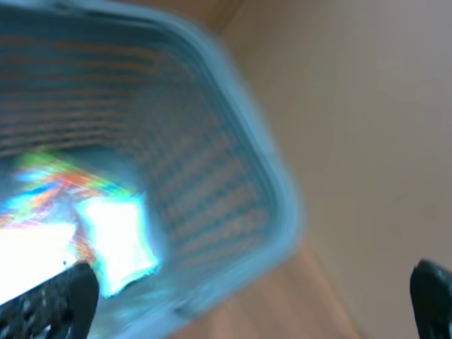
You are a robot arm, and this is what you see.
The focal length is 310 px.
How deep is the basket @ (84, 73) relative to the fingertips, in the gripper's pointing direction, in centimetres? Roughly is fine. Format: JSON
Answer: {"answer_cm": 29}
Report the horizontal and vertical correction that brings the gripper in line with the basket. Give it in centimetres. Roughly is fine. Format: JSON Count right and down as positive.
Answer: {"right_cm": -20, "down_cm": -2}
